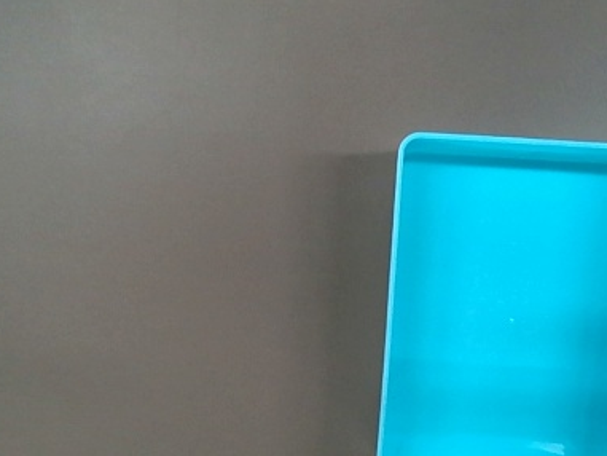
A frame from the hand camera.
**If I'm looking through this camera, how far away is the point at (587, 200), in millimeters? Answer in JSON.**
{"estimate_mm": 535}

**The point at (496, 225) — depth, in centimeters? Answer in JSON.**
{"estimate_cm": 54.4}

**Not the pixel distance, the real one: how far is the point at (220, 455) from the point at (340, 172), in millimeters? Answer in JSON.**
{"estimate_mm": 293}

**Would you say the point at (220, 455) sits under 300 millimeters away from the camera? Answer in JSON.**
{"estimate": false}

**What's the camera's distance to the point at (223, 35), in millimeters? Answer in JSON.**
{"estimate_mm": 545}

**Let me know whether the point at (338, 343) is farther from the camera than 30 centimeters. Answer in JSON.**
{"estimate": true}

